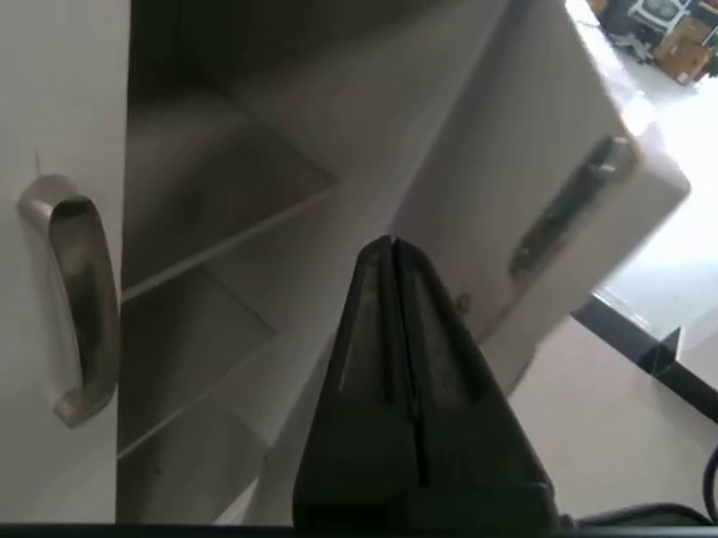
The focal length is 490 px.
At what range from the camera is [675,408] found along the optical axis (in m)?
1.024

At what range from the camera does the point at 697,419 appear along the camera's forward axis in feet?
3.351

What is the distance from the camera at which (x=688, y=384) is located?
100.7 cm

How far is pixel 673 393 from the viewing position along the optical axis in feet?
3.420
